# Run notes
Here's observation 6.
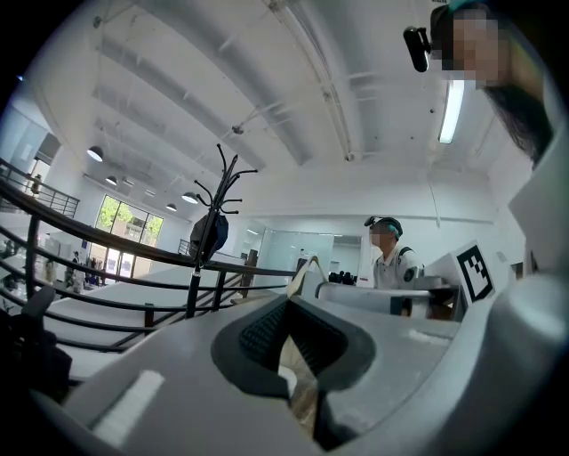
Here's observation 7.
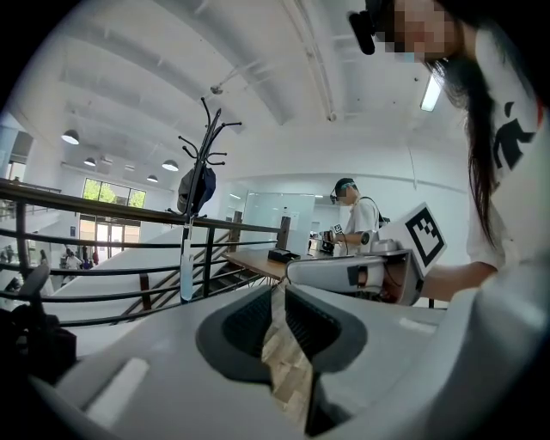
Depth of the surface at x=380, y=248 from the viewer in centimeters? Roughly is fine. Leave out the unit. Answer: 13
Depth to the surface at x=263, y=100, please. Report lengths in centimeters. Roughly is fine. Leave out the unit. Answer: 203
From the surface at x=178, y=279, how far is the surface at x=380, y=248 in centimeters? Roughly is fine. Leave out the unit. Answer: 297
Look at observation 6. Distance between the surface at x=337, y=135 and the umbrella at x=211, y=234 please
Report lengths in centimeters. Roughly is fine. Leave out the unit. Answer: 248
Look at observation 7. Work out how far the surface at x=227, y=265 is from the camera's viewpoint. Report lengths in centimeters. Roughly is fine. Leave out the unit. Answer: 285
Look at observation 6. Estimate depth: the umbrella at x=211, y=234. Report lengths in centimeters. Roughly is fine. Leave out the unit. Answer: 67
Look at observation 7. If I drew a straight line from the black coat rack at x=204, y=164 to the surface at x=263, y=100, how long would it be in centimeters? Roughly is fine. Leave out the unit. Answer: 249
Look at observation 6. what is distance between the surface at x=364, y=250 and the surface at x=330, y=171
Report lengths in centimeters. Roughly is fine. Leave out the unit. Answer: 218
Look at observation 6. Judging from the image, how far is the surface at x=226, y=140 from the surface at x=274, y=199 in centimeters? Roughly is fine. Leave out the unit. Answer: 194
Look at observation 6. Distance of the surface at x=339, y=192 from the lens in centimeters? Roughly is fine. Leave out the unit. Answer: 242
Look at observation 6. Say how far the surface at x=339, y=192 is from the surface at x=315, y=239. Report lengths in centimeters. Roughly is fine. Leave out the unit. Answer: 207
